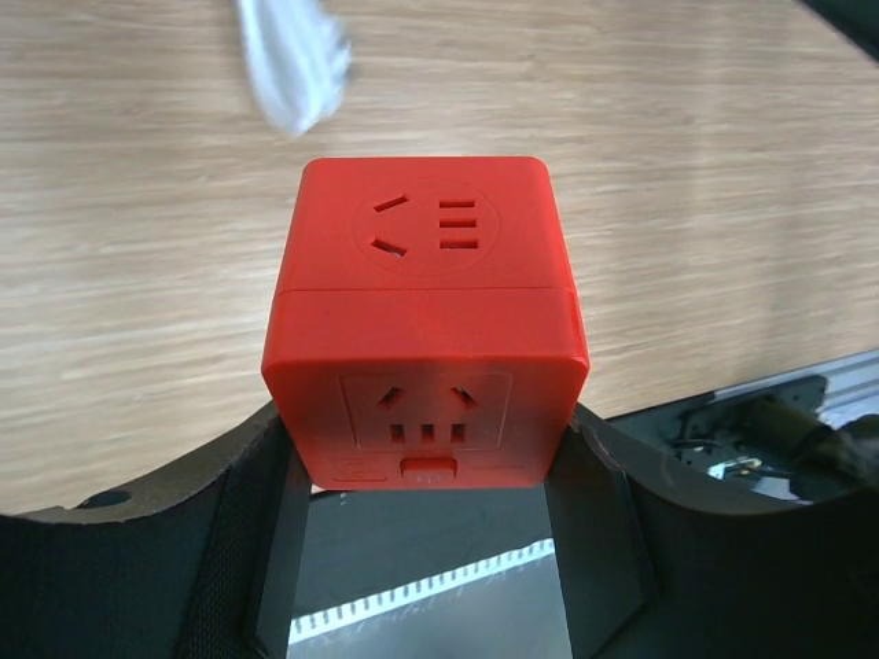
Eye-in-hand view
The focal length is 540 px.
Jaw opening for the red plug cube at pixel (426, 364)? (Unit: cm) For the red plug cube at pixel (426, 364), the width is 6 cm.
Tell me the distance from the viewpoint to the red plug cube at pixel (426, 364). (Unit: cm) The red plug cube at pixel (426, 364) sits 9 cm from the camera.
